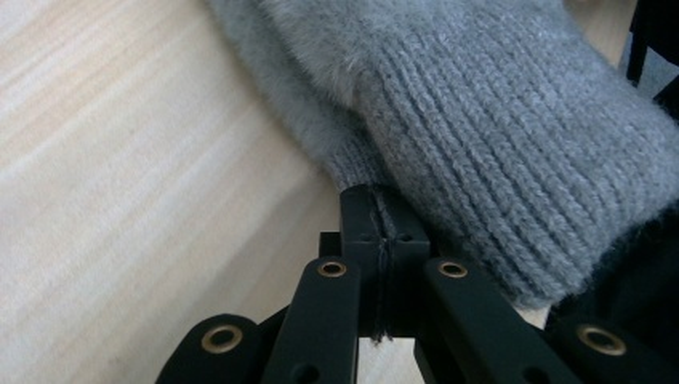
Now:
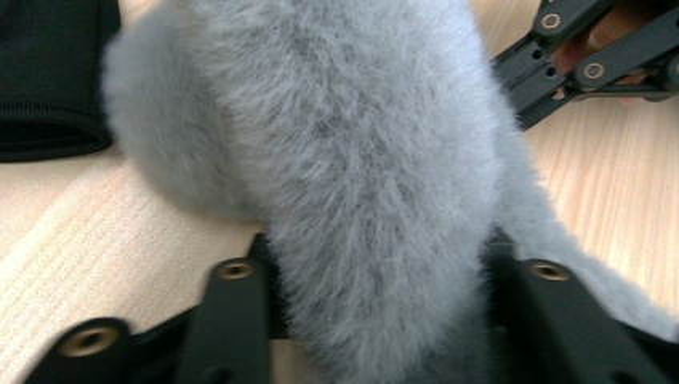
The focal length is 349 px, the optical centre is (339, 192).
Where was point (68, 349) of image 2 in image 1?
on the gripper
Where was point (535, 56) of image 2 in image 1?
moved
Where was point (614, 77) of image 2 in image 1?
moved
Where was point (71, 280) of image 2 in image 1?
[89, 21]
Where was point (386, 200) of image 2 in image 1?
out of view
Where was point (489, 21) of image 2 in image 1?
out of view
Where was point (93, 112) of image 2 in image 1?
out of view
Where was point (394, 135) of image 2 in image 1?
out of view
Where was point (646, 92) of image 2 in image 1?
moved
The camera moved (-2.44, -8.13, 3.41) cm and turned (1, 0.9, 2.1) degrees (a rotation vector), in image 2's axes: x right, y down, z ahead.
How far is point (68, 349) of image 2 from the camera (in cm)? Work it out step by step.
Match in image 1: it moves with the camera, so can't triangulate
Depth ≈ 5.3 cm
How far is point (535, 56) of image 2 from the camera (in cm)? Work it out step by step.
Match in image 1: it moved, so can't triangulate
Depth ≈ 12.3 cm
